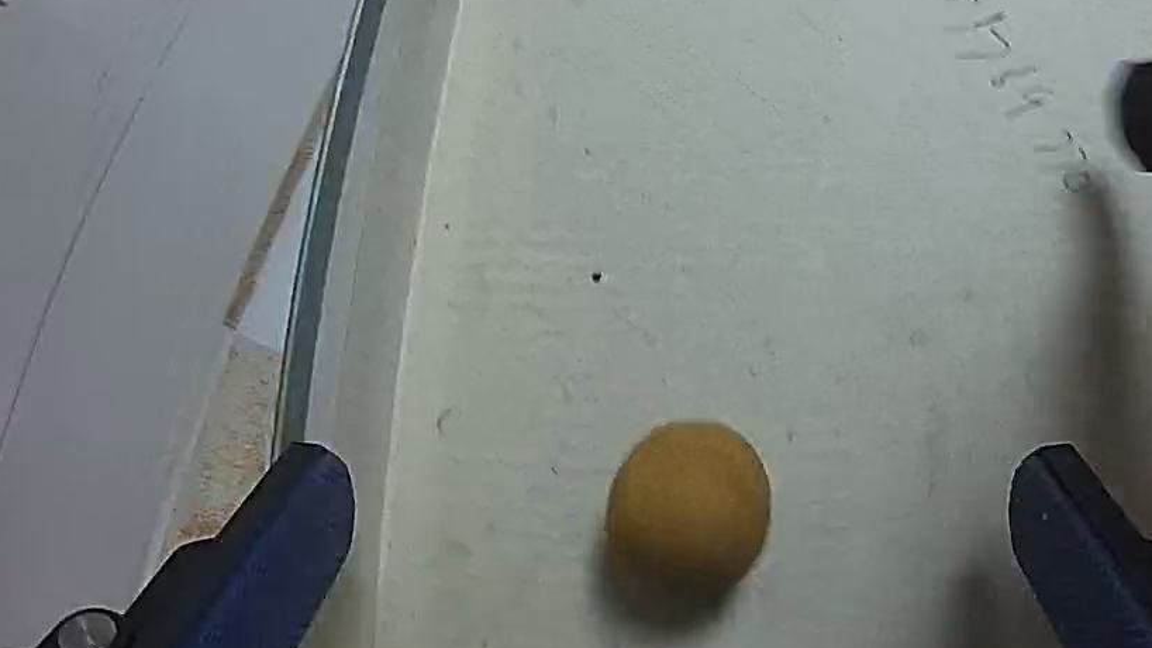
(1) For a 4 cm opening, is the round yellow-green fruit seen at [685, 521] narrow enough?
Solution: Yes
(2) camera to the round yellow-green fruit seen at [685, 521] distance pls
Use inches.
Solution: 4.5 in
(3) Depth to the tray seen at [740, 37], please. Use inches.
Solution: 6.4 in
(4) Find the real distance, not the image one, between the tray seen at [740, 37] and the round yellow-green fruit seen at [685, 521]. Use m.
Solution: 0.091 m
